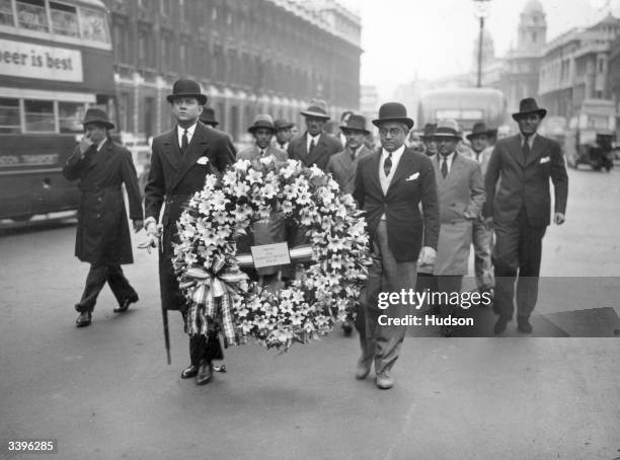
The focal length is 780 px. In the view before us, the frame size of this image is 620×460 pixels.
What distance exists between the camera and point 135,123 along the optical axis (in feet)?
137

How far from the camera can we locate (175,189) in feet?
18.8

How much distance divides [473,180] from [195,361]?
3.59 meters

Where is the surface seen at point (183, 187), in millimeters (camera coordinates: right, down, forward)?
(-926, -309, 5719)

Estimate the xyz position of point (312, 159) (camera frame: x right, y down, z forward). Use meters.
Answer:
(0.03, -0.81, 9.00)

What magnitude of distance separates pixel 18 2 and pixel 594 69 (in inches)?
2669

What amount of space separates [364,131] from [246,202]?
306 centimetres

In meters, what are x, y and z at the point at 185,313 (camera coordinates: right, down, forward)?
(-0.88, 0.60, 5.55)

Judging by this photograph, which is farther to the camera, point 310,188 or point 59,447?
point 310,188

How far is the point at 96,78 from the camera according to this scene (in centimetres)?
1658

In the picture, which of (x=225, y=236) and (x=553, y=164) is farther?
(x=553, y=164)

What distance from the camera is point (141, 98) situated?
42.4 m

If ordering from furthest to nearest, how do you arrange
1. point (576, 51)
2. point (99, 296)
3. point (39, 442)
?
1. point (576, 51)
2. point (99, 296)
3. point (39, 442)

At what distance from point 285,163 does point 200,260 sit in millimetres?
888

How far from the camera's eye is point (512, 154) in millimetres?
7180

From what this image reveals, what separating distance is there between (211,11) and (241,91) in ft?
26.0

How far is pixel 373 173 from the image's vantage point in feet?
18.6

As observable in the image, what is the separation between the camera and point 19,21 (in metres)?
14.4

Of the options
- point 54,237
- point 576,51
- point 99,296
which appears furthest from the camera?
point 576,51

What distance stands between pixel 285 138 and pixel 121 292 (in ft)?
15.5

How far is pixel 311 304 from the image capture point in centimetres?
527

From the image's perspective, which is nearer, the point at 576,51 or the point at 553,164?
the point at 553,164

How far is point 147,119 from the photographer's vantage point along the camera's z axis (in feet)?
145
